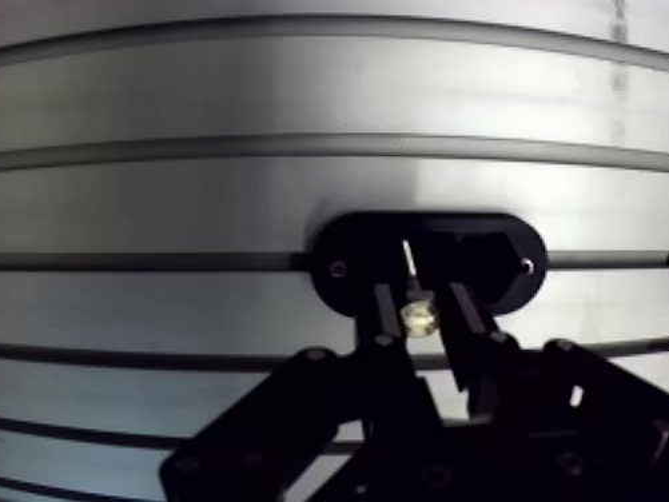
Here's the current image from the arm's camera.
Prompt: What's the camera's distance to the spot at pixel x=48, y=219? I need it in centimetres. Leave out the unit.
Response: 21.0

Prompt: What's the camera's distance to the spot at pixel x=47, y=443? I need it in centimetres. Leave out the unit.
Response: 24.6

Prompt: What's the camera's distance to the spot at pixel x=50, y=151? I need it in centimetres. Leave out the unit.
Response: 20.6

